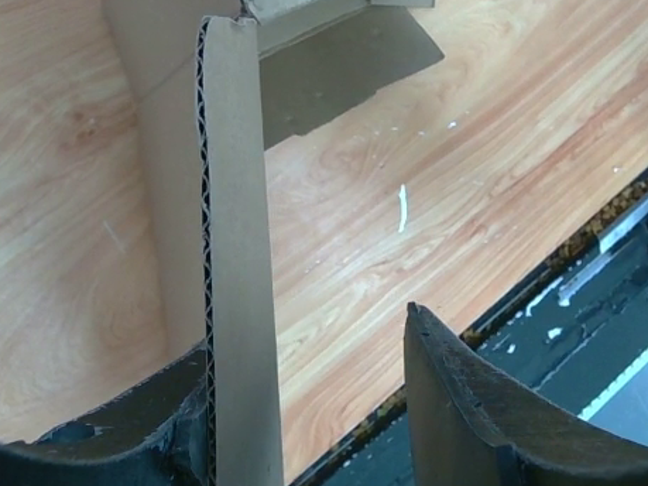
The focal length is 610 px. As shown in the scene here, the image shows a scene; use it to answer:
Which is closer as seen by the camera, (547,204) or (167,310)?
(167,310)

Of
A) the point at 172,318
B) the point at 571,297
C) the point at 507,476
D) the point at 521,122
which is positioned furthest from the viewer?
the point at 571,297

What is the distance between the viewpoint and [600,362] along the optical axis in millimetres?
521

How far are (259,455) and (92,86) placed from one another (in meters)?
0.303

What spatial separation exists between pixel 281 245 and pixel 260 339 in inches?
11.82

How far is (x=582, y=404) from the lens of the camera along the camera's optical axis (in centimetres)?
52.0

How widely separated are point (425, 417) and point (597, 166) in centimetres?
44.7

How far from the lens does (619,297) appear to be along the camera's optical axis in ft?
1.710

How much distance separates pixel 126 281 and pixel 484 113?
280 millimetres

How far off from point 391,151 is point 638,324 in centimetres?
28.8

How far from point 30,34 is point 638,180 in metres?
0.479

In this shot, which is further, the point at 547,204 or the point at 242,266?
the point at 547,204

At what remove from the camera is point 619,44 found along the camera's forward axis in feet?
1.602

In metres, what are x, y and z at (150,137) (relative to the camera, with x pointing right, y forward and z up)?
(-0.096, 0.339, 0.058)

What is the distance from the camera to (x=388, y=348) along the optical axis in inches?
17.67

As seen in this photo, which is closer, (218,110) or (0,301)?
(218,110)

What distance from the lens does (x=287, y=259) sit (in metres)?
0.412

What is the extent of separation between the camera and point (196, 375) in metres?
0.098

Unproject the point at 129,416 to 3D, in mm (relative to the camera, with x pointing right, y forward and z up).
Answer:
(-26, 81, -23)

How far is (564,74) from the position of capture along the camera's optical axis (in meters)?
0.473

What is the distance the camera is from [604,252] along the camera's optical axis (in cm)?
51.3

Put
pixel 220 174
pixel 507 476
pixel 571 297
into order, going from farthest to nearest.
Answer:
pixel 571 297, pixel 220 174, pixel 507 476

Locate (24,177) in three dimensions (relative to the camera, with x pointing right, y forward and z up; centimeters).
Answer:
(-17.0, 35.0, 3.7)
